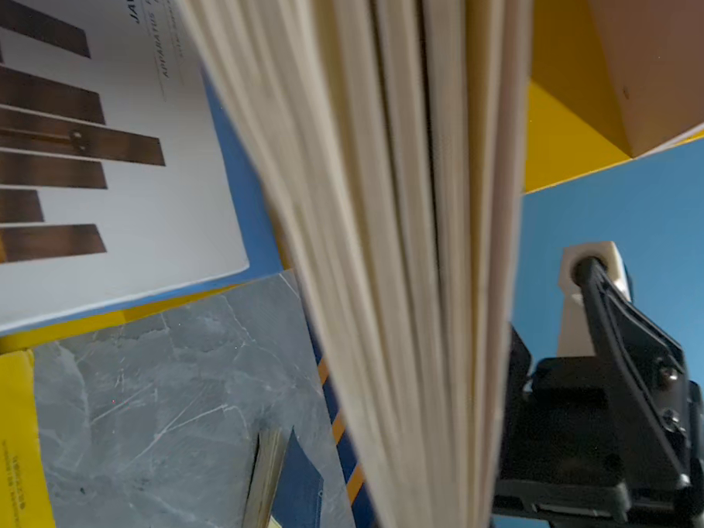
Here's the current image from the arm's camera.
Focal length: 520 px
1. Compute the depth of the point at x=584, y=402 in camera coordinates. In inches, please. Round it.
9 in.
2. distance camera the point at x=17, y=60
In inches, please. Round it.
7 in.
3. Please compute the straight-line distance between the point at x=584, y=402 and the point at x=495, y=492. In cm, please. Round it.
6 cm.
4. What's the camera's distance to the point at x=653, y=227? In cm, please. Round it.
65 cm.
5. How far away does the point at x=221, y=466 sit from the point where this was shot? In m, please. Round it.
0.51 m.
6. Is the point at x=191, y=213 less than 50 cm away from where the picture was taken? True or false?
True.
